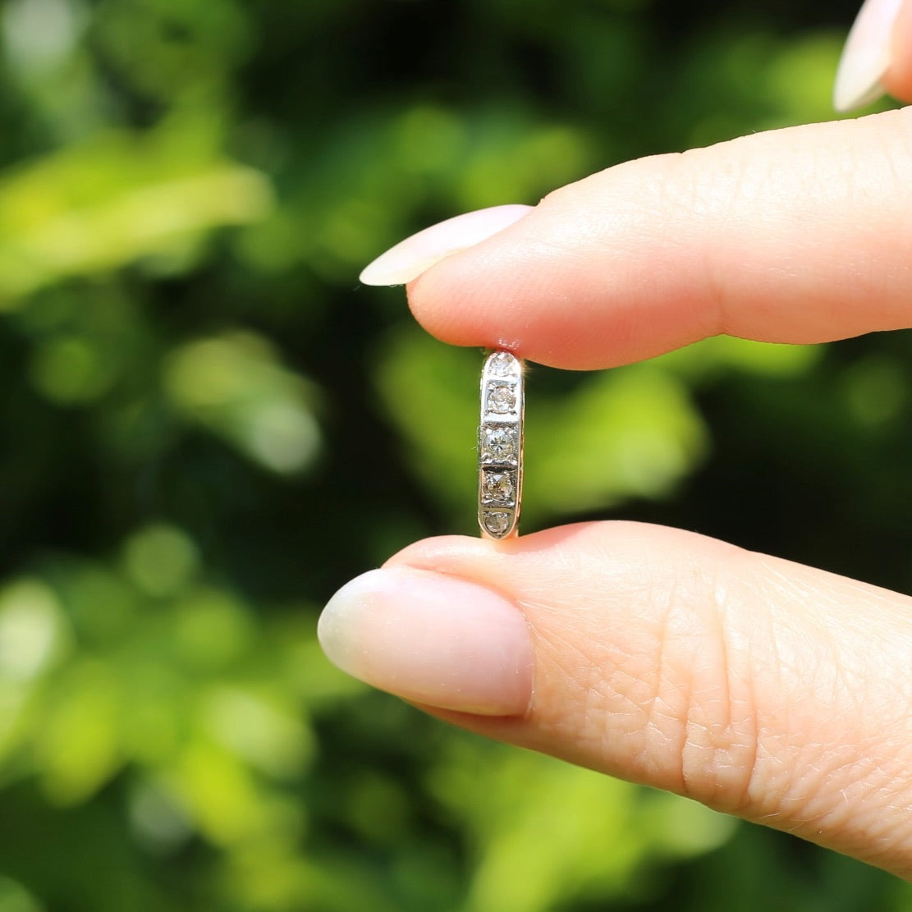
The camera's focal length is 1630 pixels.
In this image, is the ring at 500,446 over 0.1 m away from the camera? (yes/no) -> Yes
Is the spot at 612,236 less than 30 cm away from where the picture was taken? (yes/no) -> Yes
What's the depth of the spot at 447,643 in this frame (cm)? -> I'd estimate 15.3 cm.
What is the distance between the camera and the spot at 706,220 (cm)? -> Roughly 16.0 cm from the viewpoint.
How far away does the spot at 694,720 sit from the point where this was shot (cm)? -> The spot at 694,720 sits about 15.6 cm away.
